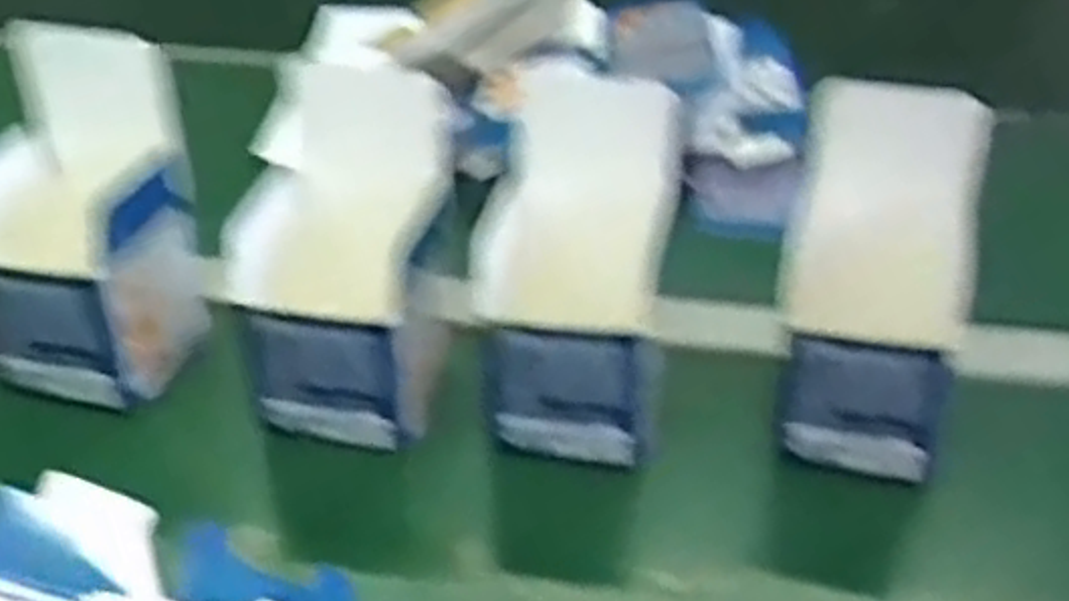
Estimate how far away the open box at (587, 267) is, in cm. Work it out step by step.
Edge pixels: (598, 73), (549, 458)
Real size: about 19.5 cm
Size in pixels = sqrt((598 - 549)^2 + (458 - 73)^2) = 388 px
Focal length: about 1220 px
Distance from the camera = focal length * real size / size in pixels = 1220 * 19.5 / 388 = 61.3 cm
